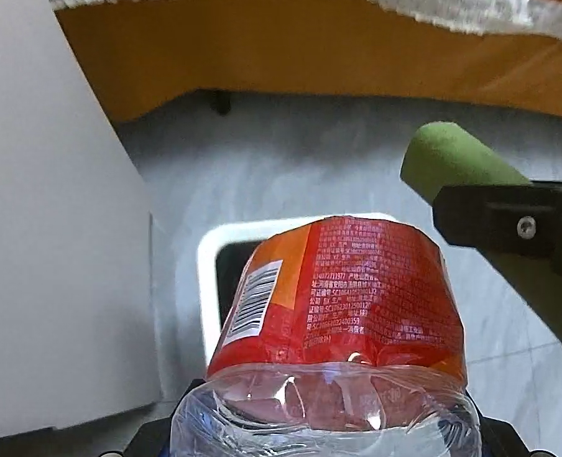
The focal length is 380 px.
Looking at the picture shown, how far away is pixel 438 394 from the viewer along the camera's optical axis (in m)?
0.072

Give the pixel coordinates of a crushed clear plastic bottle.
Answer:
[327,437]

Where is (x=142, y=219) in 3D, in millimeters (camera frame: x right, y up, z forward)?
(-207, 18, 547)

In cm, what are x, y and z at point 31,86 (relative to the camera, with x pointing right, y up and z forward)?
(-18.9, 11.6, 23.0)

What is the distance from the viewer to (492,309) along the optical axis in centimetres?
65.0

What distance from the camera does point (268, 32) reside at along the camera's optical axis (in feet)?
1.613

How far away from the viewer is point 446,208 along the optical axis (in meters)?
0.098

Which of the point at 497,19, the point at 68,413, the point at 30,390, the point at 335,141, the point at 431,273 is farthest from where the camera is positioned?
the point at 335,141

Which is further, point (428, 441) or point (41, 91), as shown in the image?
point (41, 91)

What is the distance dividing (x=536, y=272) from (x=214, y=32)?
51.1 cm

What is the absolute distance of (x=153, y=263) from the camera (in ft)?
2.161

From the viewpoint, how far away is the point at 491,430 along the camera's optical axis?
71 mm

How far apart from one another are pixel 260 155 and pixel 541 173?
653mm

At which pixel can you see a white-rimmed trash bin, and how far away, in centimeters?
(221,263), 36.5 centimeters

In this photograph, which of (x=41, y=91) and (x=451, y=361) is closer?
(x=451, y=361)

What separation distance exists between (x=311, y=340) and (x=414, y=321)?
27 mm

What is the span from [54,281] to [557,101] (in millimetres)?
887

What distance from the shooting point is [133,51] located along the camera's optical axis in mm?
481

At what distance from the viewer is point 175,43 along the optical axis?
1.601ft
